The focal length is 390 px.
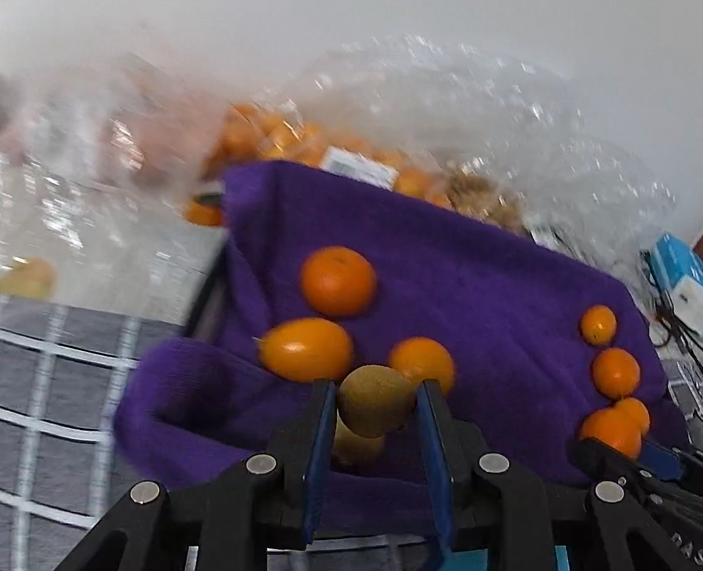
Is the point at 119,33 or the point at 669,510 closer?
the point at 669,510

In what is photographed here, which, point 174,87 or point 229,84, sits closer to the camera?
point 174,87

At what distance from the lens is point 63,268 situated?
17.4 cm

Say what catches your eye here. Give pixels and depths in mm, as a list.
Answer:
- brownish-green kiwi (376, 400): 113 mm

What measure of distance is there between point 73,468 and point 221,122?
238 mm

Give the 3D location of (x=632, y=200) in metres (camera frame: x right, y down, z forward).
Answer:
(0.309, -0.096, 0.338)

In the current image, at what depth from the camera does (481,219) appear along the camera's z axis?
1.006 ft

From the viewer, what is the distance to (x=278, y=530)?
0.064m

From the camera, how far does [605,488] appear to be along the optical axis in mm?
60

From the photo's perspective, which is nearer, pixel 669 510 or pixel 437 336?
pixel 669 510

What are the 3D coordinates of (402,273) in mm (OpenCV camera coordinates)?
(35, -8, 261)

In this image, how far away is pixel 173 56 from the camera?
1.009 feet

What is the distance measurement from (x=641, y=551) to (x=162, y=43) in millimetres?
455

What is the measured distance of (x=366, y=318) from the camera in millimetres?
223

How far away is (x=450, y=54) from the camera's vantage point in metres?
0.268

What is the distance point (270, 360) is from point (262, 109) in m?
0.220

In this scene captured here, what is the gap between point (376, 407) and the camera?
0.369ft

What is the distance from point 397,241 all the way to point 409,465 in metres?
0.157
